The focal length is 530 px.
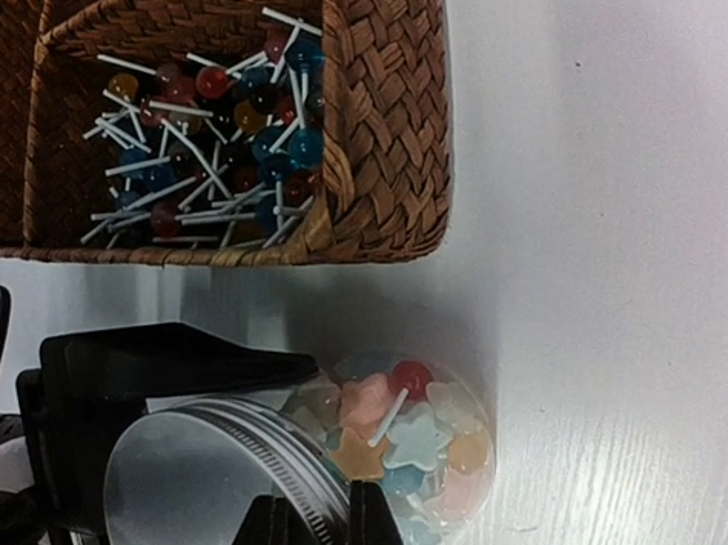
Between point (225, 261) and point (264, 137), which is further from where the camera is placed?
point (264, 137)

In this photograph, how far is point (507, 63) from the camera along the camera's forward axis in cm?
17.1

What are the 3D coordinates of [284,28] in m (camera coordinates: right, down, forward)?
(-0.031, -0.099, 0.197)

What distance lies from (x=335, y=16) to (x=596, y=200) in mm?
101

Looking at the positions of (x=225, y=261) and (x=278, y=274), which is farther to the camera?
(x=278, y=274)

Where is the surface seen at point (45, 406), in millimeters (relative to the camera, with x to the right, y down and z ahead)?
(-108, 48, 155)

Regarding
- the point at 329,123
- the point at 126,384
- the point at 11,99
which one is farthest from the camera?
the point at 11,99

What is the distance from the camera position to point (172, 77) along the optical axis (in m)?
0.217

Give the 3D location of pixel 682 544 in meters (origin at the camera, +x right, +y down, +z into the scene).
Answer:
(0.112, 0.094, 0.145)

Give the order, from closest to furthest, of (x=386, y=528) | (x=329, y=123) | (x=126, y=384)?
(x=386, y=528) < (x=329, y=123) < (x=126, y=384)

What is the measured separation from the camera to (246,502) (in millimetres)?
102

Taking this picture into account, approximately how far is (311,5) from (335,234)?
0.106 m

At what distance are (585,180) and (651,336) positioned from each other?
5.5 centimetres

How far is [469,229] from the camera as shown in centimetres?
18.1

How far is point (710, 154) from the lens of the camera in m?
0.141

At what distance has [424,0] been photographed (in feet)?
0.520

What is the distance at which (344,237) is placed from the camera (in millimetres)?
127

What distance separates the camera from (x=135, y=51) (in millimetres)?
205

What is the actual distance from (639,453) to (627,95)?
4.58 inches

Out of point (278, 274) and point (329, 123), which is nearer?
point (329, 123)

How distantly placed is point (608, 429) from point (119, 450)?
0.494 ft

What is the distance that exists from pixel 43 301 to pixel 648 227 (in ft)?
1.183

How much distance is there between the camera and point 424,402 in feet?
0.573
